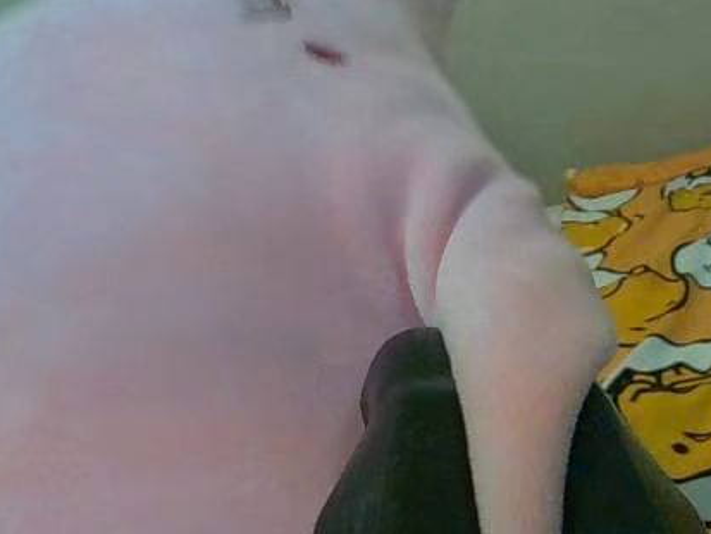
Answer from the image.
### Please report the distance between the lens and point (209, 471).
Looks like 3.7 in.

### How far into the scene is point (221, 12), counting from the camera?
I'd say 6.2 in.

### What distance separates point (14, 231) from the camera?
4.9 in from the camera.

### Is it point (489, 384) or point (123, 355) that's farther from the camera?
I think point (123, 355).

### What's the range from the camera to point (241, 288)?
It's about 4.4 in away.

